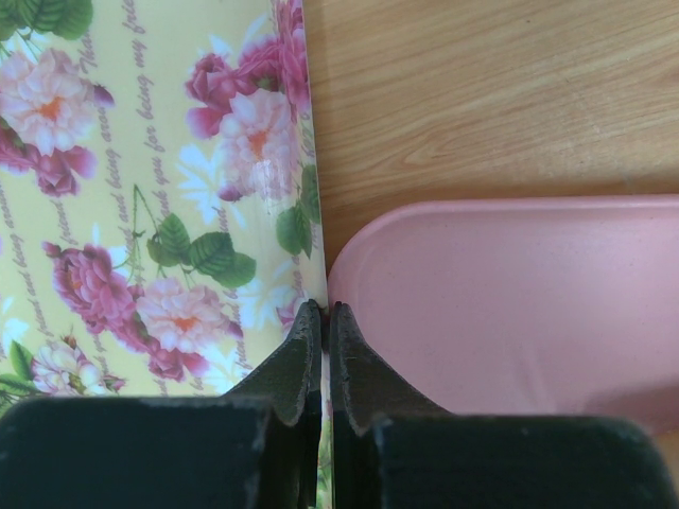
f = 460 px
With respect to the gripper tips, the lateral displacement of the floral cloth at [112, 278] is 76 mm left.
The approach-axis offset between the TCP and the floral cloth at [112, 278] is 15 mm.
